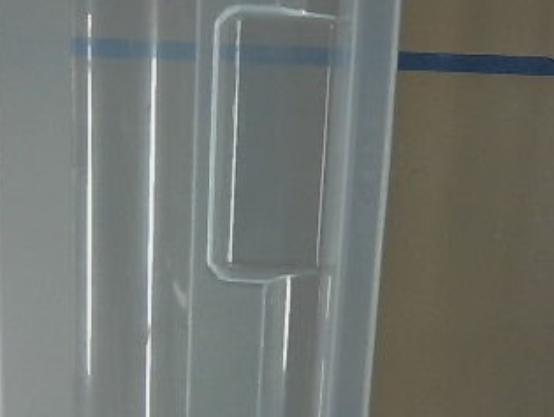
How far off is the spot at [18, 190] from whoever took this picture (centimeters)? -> 44.8 cm
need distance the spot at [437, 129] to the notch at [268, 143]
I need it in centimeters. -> 9.3 cm
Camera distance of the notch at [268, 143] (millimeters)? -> 444 mm
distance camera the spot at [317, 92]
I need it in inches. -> 17.2 in
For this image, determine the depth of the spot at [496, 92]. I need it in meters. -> 0.440 m
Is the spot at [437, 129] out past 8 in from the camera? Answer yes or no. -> yes
